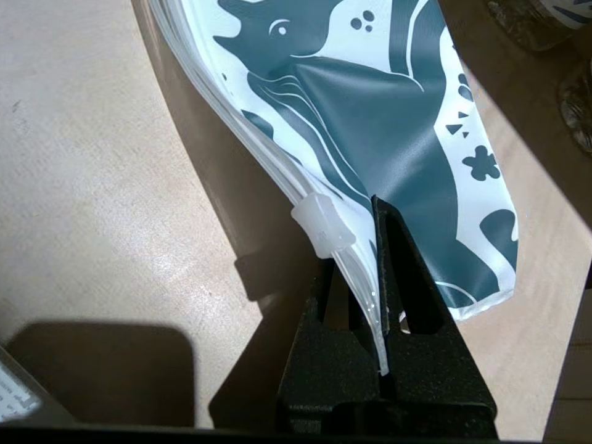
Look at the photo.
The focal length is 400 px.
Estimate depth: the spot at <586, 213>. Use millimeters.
Depth: 207 millimeters.
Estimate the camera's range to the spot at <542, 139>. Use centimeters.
The camera is 21.2 centimeters from the spot at <542, 139>.
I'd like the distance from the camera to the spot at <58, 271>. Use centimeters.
Roughly 9.0 centimeters from the viewpoint.
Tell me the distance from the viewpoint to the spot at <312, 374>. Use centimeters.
7.4 centimeters or so.
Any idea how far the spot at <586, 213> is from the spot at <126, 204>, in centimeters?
Close to 22.8 centimeters.
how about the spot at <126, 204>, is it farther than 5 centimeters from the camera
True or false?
true
